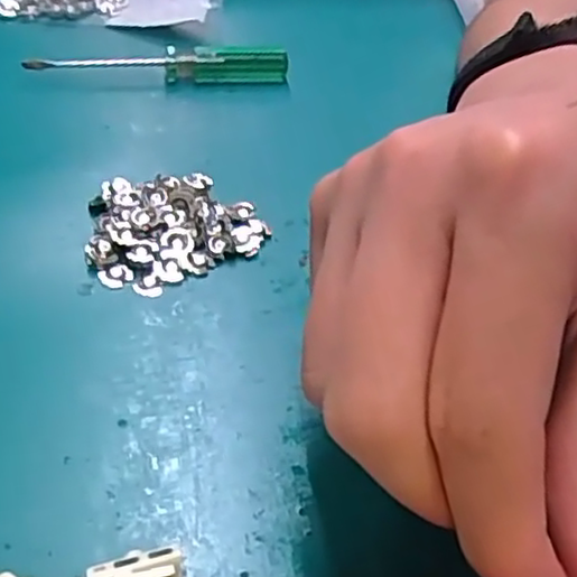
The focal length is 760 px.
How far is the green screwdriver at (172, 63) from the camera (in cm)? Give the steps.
Edges: (22, 67), (288, 67)
Physical size parallel to the image plane ≈ 12.2 cm
Apparent size = 288 − 22 = 266 px
Depth = focal length × physical size / apparent size = 760 × 12.2 / 266 = 34.9 cm
